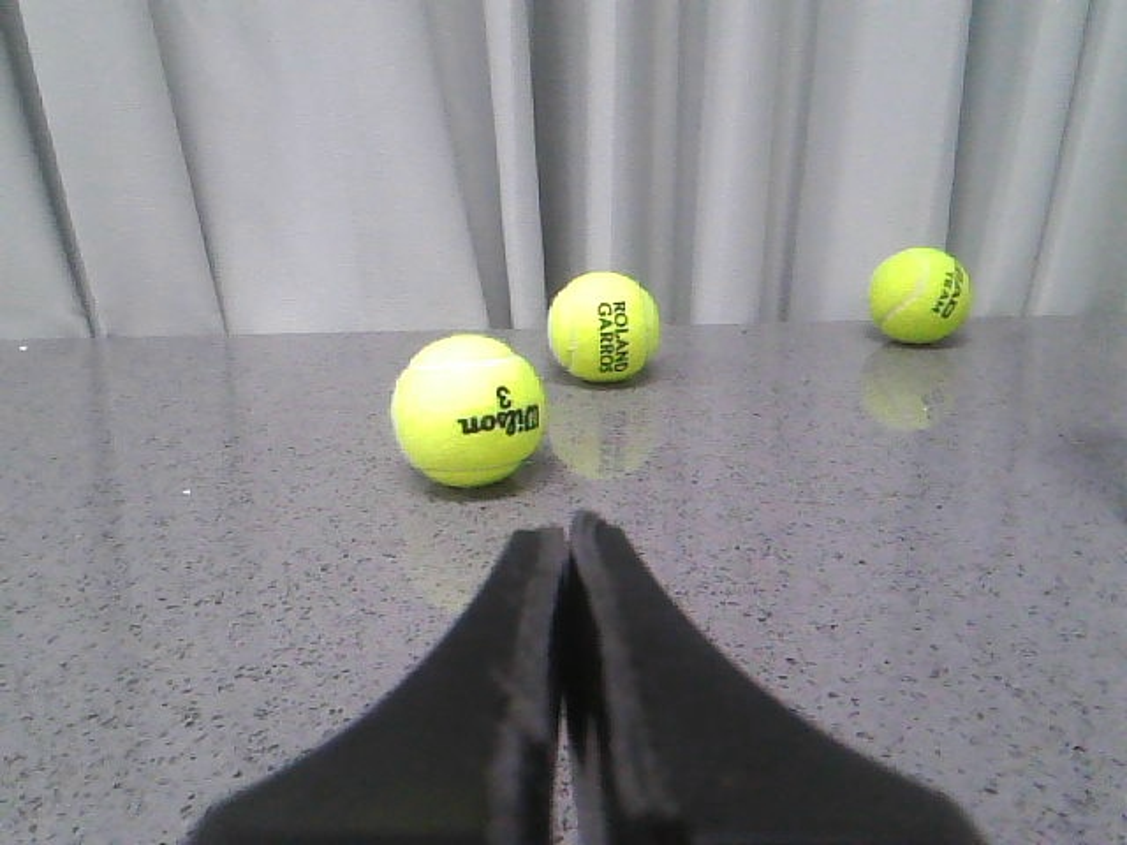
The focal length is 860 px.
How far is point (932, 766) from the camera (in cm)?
22.7
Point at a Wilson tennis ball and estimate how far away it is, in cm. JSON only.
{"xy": [469, 409], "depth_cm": 35.8}
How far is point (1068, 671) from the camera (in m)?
0.262
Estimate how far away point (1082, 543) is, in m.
0.335
